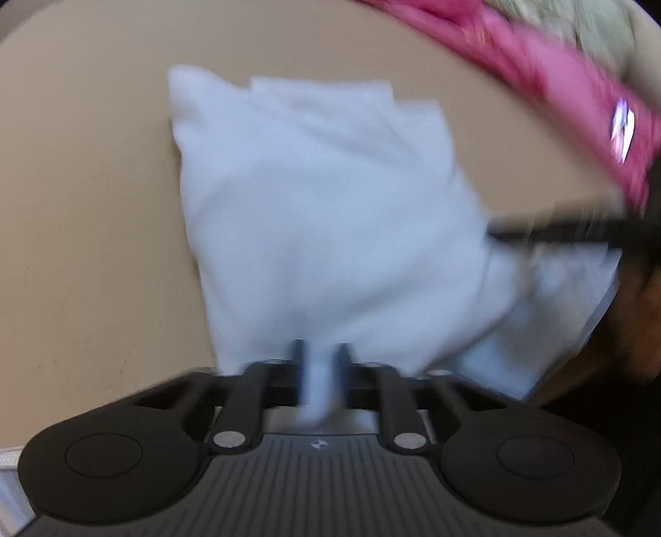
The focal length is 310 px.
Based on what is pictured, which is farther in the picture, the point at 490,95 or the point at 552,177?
the point at 490,95

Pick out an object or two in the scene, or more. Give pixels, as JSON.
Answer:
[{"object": "small white garment", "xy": [326, 215]}, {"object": "lit phone", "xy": [622, 128]}, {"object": "pink quilt", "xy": [557, 83]}]

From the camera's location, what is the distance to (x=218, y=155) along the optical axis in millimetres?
180

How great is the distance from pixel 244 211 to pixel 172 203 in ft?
0.239

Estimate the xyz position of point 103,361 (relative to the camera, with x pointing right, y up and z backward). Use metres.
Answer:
(-0.125, -0.049, -0.140)

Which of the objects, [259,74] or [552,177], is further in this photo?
[552,177]

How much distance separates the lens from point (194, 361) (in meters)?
0.156

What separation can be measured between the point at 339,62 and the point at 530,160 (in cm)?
34.7

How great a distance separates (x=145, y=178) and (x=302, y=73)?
24.9 cm

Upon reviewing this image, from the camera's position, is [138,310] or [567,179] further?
[567,179]

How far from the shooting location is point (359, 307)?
0.164 metres

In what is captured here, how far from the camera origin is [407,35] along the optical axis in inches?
23.53

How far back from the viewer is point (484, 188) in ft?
1.005

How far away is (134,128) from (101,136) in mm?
36

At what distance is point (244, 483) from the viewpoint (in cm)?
4.9

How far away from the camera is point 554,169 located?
43.2 centimetres

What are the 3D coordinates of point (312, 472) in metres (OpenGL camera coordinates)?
(-0.002, -0.040, -0.053)

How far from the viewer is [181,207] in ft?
0.652
